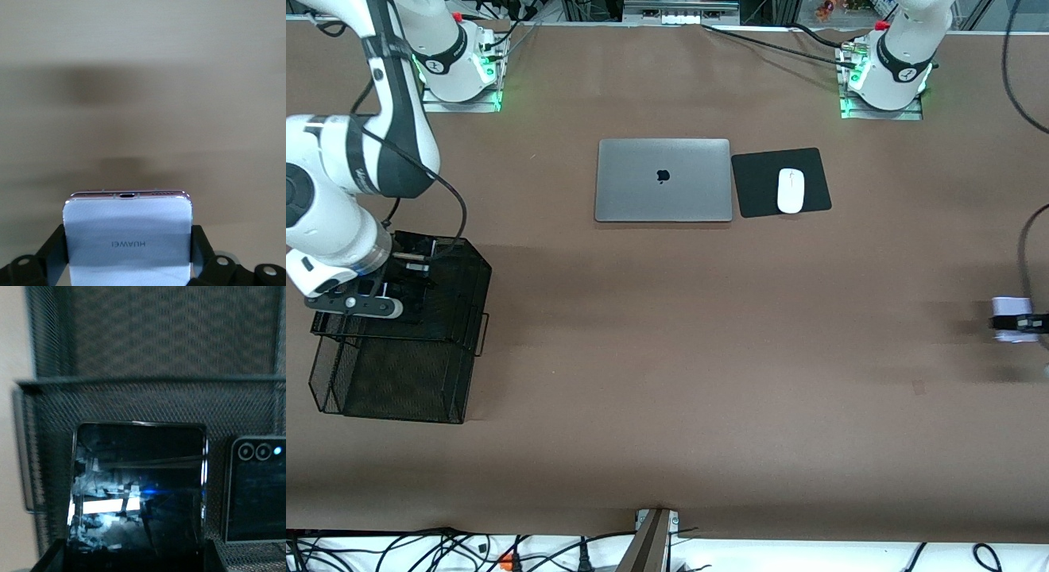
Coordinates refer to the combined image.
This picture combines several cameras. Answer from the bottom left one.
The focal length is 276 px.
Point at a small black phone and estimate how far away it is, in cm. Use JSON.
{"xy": [273, 489], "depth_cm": 20.8}
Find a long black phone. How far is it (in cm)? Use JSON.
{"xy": [136, 491], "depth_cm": 16.2}
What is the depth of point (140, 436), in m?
0.165
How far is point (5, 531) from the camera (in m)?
0.332
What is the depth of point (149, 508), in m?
0.161
